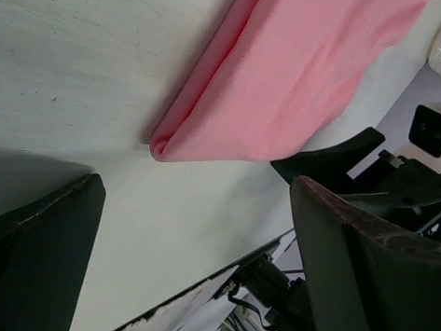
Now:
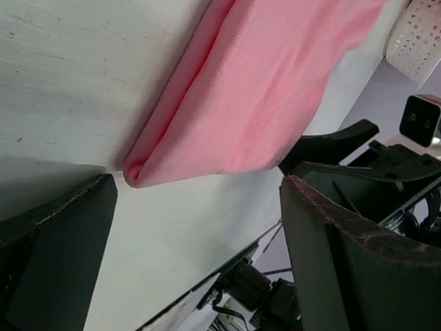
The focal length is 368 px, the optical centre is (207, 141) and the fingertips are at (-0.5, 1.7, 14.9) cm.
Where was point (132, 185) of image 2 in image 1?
[157, 158]
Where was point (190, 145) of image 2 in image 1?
[216, 126]
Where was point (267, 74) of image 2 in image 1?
[298, 62]
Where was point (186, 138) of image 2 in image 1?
[213, 118]
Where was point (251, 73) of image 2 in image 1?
[281, 59]
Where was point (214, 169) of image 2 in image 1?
[239, 154]
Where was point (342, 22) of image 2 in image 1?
[381, 16]
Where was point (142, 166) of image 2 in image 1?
[167, 142]
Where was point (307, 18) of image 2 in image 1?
[343, 8]
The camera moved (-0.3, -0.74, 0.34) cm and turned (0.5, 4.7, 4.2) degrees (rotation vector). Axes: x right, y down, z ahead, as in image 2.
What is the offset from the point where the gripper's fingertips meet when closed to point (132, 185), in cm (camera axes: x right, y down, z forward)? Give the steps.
In image 1: (157, 158)
Lens distortion: small
Without the rotation = (157, 158) rotated by (-0.5, -4.7, -4.2) degrees = (127, 166)
Shift in y = 166 − 185 = -19 px
Pixels from centre = 166 − 141 = 25 px
Depth = (focal length × move down − pixels from centre × move ahead) ÷ shift = (368 × (-0.74) − 25 × 0.34) ÷ (-19) = (-272.32 − 8.5) ÷ (-19) = -280.82 ÷ (-19) = 14.8 cm
Right of the camera = (x − centre x) × depth ÷ focal length = (132 − 207) × 14.8 ÷ 368 = -3.0 cm
Down from the camera = (y − centre y) × depth ÷ focal length = (185 − 141) × 14.8 ÷ 368 = 1.8 cm
Offset = (right, down, depth) − fingertips = (-3.0, 1.8, 14.8) − (-0.5, 1.7, 14.9) = (-2.5, 0.1, -0.1) cm
Is that point where the fingertips would close? maybe
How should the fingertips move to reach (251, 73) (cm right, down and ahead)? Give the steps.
In image 1: (281, 59)
Lens distortion: small
Without the rotation = (281, 59) rotated by (-0.5, -4.7, -4.2) degrees = (244, 59)
Shift in y = 59 − 73 = -14 px
Pixels from centre = 59 − 141 = -82 px
Depth = (focal length × move down − pixels from centre × move ahead) ÷ shift = (368 × (-0.74) − (-82) × 0.34) ÷ (-14) = (-272.32 − (-27.88)) ÷ (-14) = -244.44 ÷ (-14) = 17.5 cm
Right of the camera = (x − centre x) × depth ÷ focal length = (251 − 207) × 17.5 ÷ 368 = 2.1 cm
Down from the camera = (y − centre y) × depth ÷ focal length = (73 − 141) × 17.5 ÷ 368 = -3.2 cm
Offset = (right, down, depth) − fingertips = (2.1, -3.2, 17.5) − (-0.5, 1.7, 14.9) = (2.6, -4.9, 2.6) cm
Is that point where the fingertips would close? no
